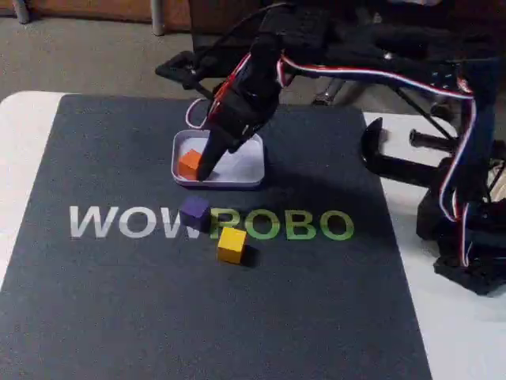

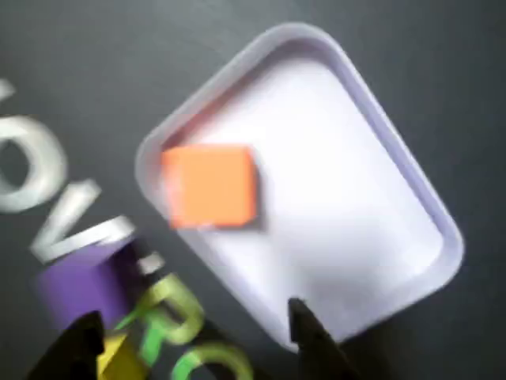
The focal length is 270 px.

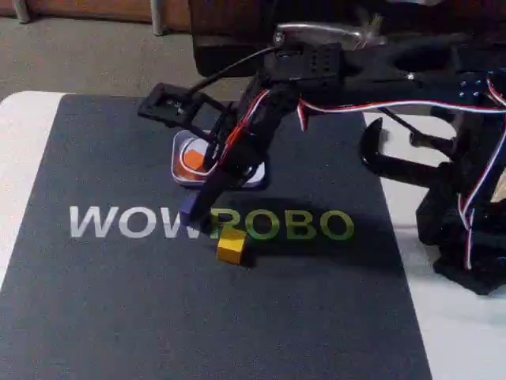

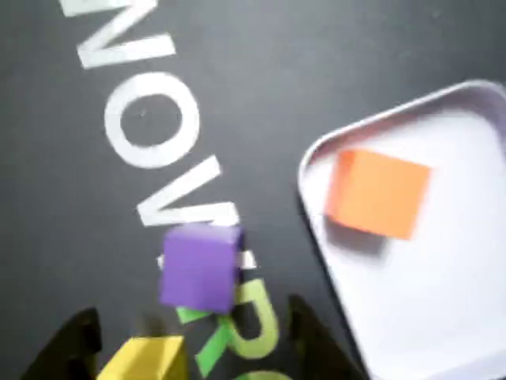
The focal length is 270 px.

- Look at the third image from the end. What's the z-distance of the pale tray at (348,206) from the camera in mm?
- The depth is 109 mm.
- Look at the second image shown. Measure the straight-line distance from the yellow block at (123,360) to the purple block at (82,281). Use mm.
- Estimated: 55 mm.
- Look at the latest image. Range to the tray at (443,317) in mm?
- The depth is 109 mm.
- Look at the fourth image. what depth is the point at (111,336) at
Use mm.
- It's 119 mm away.
